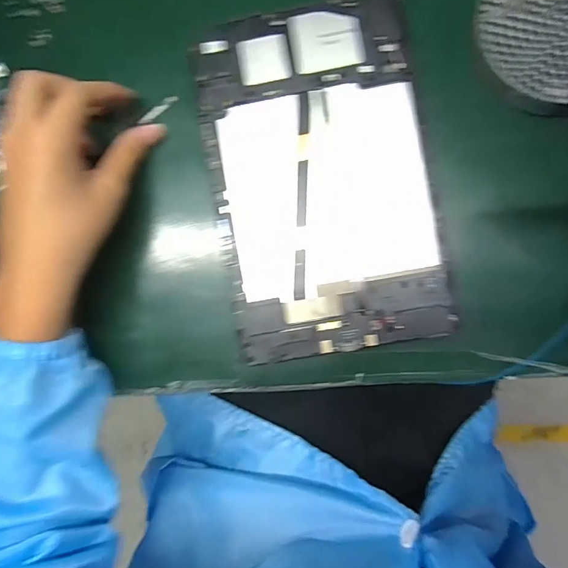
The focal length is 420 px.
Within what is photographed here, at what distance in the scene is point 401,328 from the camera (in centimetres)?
28.0

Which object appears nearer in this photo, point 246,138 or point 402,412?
point 246,138

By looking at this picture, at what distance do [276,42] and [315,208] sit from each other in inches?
4.72

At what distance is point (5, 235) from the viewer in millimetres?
267

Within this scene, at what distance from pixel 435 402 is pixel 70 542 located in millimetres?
561

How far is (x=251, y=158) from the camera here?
0.976 ft

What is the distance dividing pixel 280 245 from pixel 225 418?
9.19 inches

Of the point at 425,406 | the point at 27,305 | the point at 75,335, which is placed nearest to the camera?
the point at 27,305

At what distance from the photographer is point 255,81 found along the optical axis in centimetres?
29.2

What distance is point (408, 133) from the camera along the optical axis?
11.30 inches

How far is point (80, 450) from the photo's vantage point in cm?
28.2

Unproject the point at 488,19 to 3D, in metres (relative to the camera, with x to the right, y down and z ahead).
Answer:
(0.142, -0.183, 0.279)

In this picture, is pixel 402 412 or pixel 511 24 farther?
pixel 402 412

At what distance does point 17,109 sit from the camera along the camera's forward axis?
26.1 cm

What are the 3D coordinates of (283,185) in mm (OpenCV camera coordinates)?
(1, -69, 292)

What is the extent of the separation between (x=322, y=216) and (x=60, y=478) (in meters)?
0.253

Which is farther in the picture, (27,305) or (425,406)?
(425,406)

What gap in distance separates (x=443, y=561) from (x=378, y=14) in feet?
1.207

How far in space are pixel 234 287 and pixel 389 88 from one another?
17.6 centimetres

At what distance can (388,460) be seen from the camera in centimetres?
70.1

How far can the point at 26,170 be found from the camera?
0.828ft

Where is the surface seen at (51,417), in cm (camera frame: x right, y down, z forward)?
(-14.3, 8.3, 26.5)

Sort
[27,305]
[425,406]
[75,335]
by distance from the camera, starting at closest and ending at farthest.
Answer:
[27,305] < [75,335] < [425,406]
